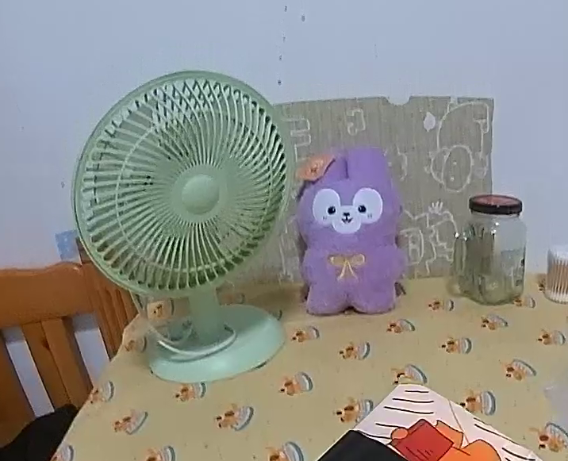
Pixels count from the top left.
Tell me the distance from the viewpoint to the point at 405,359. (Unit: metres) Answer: 0.507 m
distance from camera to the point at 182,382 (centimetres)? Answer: 52.9 cm
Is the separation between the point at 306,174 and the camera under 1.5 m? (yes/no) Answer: Yes
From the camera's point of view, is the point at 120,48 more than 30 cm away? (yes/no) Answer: Yes
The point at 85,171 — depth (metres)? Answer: 0.407 m
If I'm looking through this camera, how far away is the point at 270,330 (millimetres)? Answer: 591 mm
